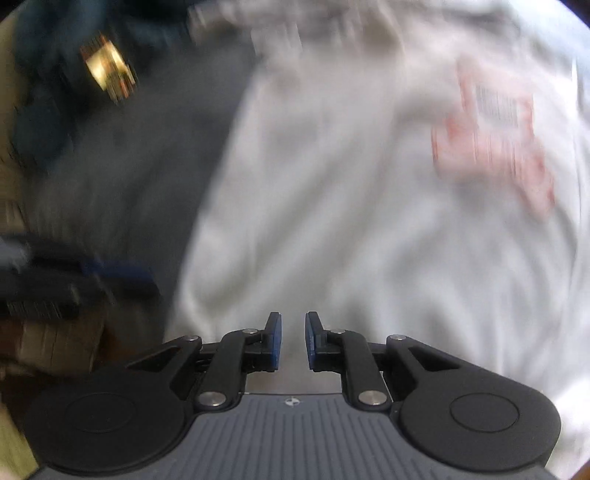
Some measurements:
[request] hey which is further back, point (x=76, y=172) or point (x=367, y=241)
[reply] Point (x=76, y=172) lies farther out.
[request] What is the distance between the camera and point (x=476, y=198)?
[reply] Roughly 22.8 cm from the viewpoint.
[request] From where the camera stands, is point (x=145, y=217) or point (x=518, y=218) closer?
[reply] I'd say point (x=518, y=218).
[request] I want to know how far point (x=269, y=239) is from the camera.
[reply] Roughly 28.2 cm.
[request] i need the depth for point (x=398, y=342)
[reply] Approximately 8.4 cm.
